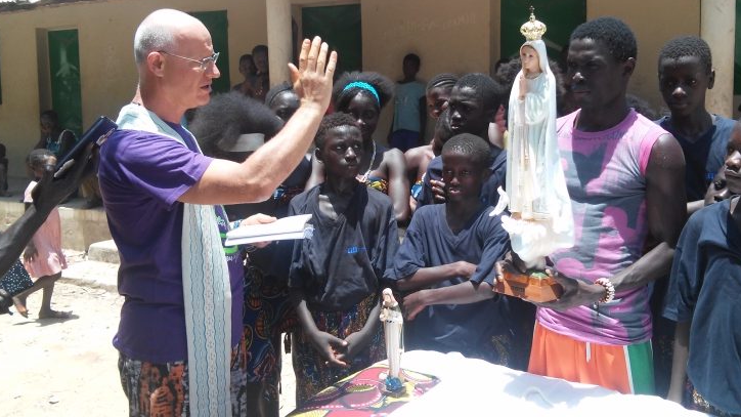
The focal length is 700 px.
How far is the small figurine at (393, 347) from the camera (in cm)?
216.6
